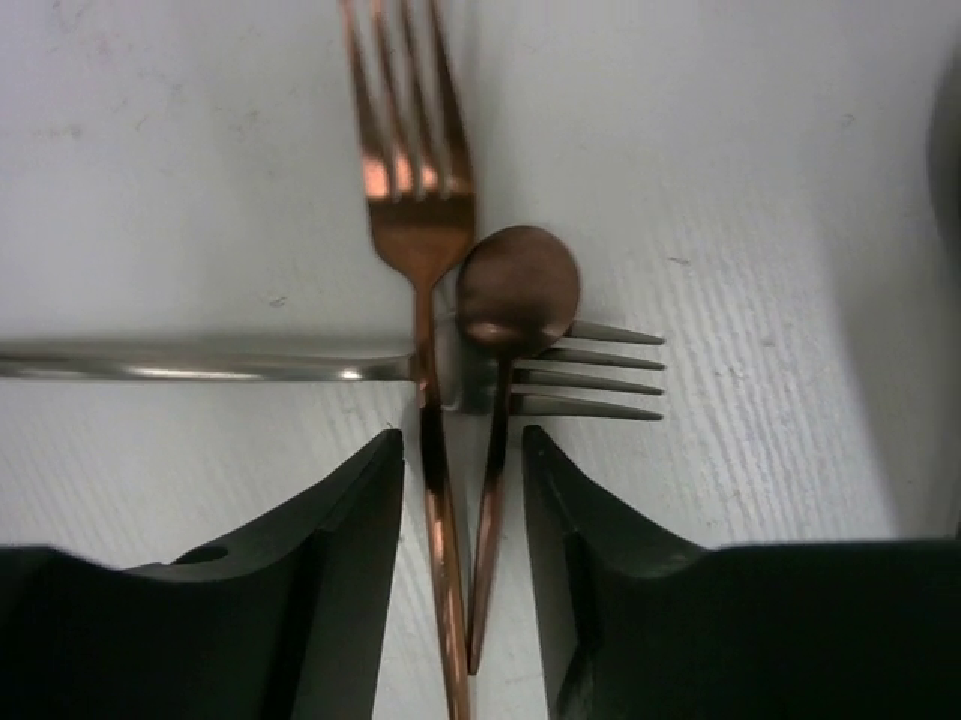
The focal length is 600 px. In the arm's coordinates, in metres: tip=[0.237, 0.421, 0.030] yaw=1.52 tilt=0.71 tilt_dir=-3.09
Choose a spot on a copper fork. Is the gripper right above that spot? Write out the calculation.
Copper fork: pixel (418, 176)
Where the gripper would land: (463, 439)
Offset right in the image ≈ -0.008 m
Offset up in the image ≈ 0.064 m
Image right, in the arm's axes = (cos(yaw), sin(yaw)) = (cos(1.52), sin(1.52)) = (0.051, 0.999)
Image up, in the arm's axes = (-sin(yaw), cos(yaw)) = (-0.999, 0.051)
Move = offset right × image right + offset up × image up = -0.008 × (0.051, 0.999) + 0.064 × (-0.999, 0.051) = (-0.064, -0.005) m
Target = tip + move = (0.237, 0.421) + (-0.064, -0.005) = (0.173, 0.416) m
Distance to move = √((-0.064)² + (-0.005)²) = 0.064 m
Lined up (within 0.02 m)? 0.064 ≥ 0.02, so no
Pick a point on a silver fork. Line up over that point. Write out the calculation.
Silver fork: pixel (469, 374)
Where the gripper would land: (463, 439)
Offset right in the image ≈ 0.002 m
Offset up in the image ≈ 0.017 m
Image right, in the arm's axes = (cos(yaw), sin(yaw)) = (cos(1.52), sin(1.52)) = (0.051, 0.999)
Image up, in the arm's axes = (-sin(yaw), cos(yaw)) = (-0.999, 0.051)
Move = offset right × image right + offset up × image up = 0.002 × (0.051, 0.999) + 0.017 × (-0.999, 0.051) = (-0.017, 0.003) m
Target = tip + move = (0.237, 0.421) + (-0.017, 0.003) = (0.220, 0.424) m
Distance to move = √((-0.017)² + 0.003²) = 0.017 m
Lined up before moving (within 0.02 m)? 0.017 < 0.02, so yes
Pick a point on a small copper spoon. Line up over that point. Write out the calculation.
Small copper spoon: pixel (518, 284)
Where the gripper would land: (463, 439)
Offset right in the image ≈ 0.014 m
Offset up in the image ≈ 0.039 m
Image right, in the arm's axes = (cos(yaw), sin(yaw)) = (cos(1.52), sin(1.52)) = (0.051, 0.999)
Image up, in the arm's axes = (-sin(yaw), cos(yaw)) = (-0.999, 0.051)
Move = offset right × image right + offset up × image up = 0.014 × (0.051, 0.999) + 0.039 × (-0.999, 0.051) = (-0.038, 0.016) m
Target = tip + move = (0.237, 0.421) + (-0.038, 0.016) = (0.199, 0.437) m
Distance to move = √((-0.038)² + 0.016²) = 0.041 m
Lined up before moving (within 0.02 m)? 0.041 ≥ 0.02, so no
